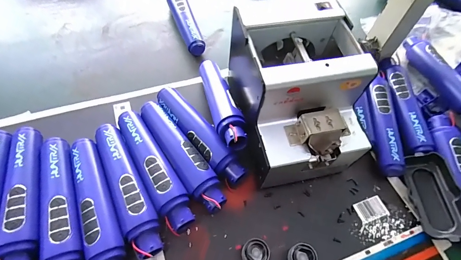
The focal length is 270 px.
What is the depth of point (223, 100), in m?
0.37
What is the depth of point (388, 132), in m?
0.38
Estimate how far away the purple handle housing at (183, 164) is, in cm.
35.5
